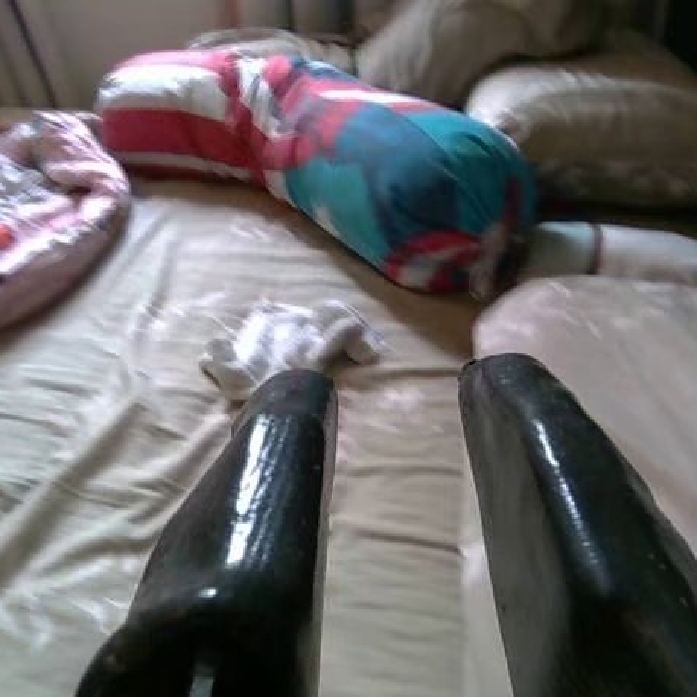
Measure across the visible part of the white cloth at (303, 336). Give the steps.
True span ≈ 19.0 cm
Edge pixels: (202, 366), (364, 319)
Apparent span = √((364 - 202)² + (366 - 319)²) = 169 px
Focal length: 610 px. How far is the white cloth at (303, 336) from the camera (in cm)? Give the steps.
Distance = focal length · true span / apparent span = 610 · 19.0 / 169 = 68.6 cm
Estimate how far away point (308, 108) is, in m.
0.845
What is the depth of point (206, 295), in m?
0.804
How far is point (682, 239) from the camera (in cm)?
78.4
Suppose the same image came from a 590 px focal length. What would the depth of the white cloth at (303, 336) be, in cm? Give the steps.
Distance = focal length · true span / apparent span = 590 · 19.0 / 169 = 66.3 cm
